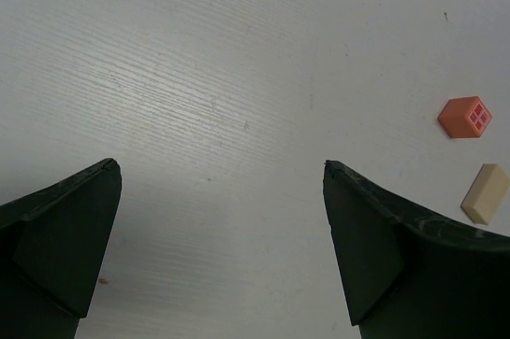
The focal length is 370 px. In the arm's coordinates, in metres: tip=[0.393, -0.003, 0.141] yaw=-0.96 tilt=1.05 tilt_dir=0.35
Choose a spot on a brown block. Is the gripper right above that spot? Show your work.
Brown block: at (485, 197)
Spot straight below the gripper: (156, 167)
Error right in the image ≈ 0.334 m
Error up in the image ≈ -0.032 m
Image right, in the arm's axes = (cos(yaw), sin(yaw)) = (cos(-0.96), sin(-0.96)) = (0.574, -0.819)
Image up, in the arm's axes = (-sin(yaw), cos(yaw)) = (0.819, 0.574)
Move = error right × image right + error up × image up = 0.334 × (0.574, -0.819) + (-0.032) × (0.819, 0.574) = (0.166, -0.292) m
Goal = tip + move = (0.393, -0.003) + (0.166, -0.292) = (0.559, -0.295) m
Distance to move = √(0.166² + (-0.292)²) = 0.336 m
Lined up (within 0.02 m)? 0.336 ≥ 0.02, so no
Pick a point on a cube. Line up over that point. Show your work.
Cube: at (466, 118)
Spot straight below the gripper: (156, 167)
Error right in the image ≈ 0.286 m
Error up in the image ≈ 0.046 m
Image right, in the arm's axes = (cos(yaw), sin(yaw)) = (cos(-0.96), sin(-0.96)) = (0.574, -0.819)
Image up, in the arm's axes = (-sin(yaw), cos(yaw)) = (0.819, 0.574)
Move = error right × image right + error up × image up = 0.286 × (0.574, -0.819) + 0.046 × (0.819, 0.574) = (0.202, -0.208) m
Goal = tip + move = (0.393, -0.003) + (0.202, -0.208) = (0.595, -0.211) m
Distance to move = √(0.202² + (-0.208)²) = 0.290 m
Lined up before the move (within 0.02 m)? 0.290 ≥ 0.02, so no
